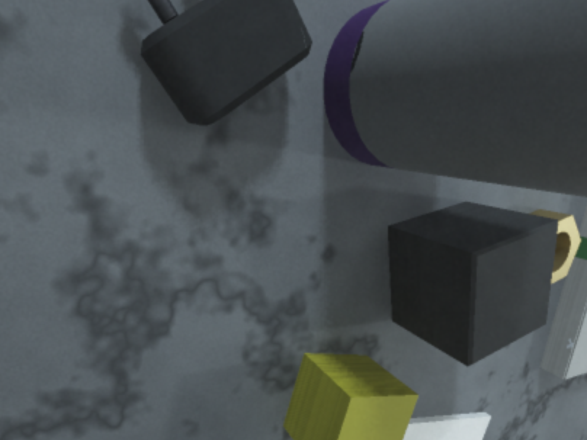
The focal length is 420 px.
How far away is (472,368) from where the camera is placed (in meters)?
0.212

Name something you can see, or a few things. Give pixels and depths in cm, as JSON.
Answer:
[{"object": "cube", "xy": [471, 278], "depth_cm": 13.0}, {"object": "plug", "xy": [220, 32], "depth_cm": 10.4}, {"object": "block", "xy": [347, 414], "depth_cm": 13.1}]

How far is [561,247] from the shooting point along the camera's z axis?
0.203m

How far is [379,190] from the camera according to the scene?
0.160 meters

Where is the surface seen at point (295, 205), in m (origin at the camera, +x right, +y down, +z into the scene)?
(0.001, -0.004, 0.145)

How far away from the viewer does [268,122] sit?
0.442ft

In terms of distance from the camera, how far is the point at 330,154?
0.482ft

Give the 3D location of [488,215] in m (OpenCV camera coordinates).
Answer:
(0.075, -0.001, 0.159)

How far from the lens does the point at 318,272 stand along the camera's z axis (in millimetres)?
154

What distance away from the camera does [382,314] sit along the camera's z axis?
0.174m

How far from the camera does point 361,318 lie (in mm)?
168
